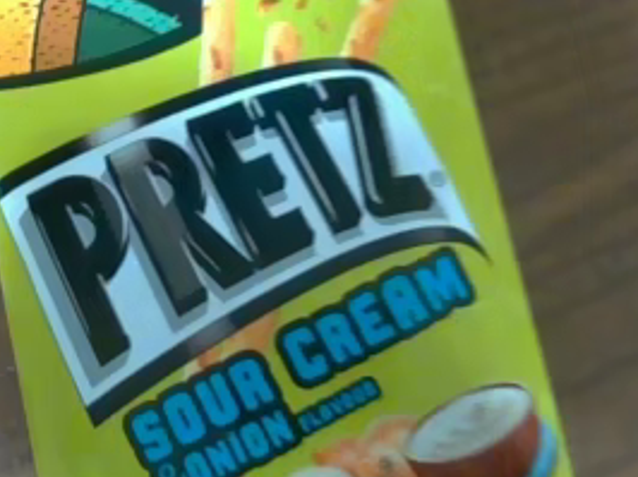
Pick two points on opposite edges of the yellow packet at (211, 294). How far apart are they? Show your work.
Physical size: about 7.4 cm
Opposite edges: (13, 338), (505, 230)
Size in pixels = sqrt((505 - 13)^2 + (338 - 230)^2) = 504 px
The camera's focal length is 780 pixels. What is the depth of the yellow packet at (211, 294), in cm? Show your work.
Depth = focal length * physical size / size in pixels = 780 * 7.4 / 504 = 11.5 cm
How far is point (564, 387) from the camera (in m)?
0.137
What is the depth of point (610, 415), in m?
0.137
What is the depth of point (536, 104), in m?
0.145
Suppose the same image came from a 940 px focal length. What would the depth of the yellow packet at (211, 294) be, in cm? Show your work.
Depth = focal length * physical size / size in pixels = 940 * 7.4 / 504 = 13.8 cm
